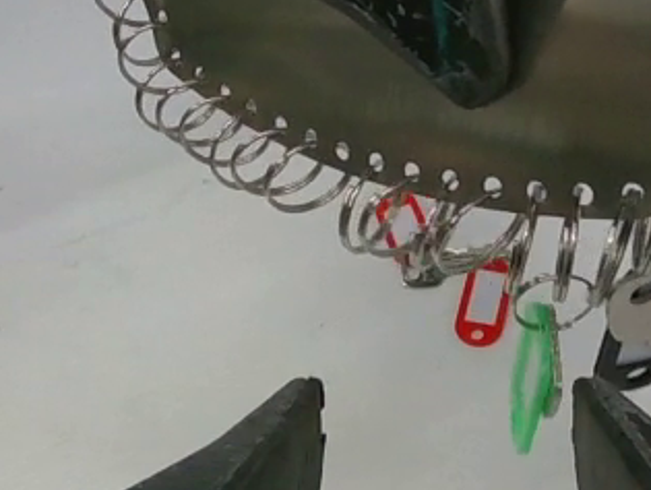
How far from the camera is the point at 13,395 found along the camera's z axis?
14.56 inches

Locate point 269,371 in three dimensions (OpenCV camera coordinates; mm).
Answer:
(-24, 56, 360)

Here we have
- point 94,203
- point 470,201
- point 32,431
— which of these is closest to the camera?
point 470,201

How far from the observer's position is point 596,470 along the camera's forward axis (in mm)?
116

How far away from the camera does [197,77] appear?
0.199 meters

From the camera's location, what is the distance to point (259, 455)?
0.103m

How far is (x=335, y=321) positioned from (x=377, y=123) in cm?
21.4

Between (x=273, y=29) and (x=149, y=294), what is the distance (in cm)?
23.9

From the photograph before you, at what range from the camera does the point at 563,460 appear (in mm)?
314

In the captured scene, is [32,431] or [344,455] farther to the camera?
[32,431]

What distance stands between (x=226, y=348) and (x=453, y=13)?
261 mm

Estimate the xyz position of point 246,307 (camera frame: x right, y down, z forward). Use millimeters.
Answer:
(-35, 29, 385)

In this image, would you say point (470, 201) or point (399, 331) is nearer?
point (470, 201)

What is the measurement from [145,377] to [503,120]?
0.258 metres

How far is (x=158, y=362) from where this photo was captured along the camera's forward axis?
1.217ft

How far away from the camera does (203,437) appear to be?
1.128ft

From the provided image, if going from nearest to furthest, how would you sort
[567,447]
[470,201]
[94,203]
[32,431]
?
1. [470,201]
2. [567,447]
3. [32,431]
4. [94,203]

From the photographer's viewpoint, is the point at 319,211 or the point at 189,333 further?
the point at 319,211

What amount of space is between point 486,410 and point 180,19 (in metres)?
0.208

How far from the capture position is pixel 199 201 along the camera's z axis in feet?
1.421

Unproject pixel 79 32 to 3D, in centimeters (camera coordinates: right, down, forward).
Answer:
(-15.0, -13.1, 54.2)

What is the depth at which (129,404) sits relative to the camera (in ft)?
1.178

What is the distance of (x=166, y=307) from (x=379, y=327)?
3.96 inches
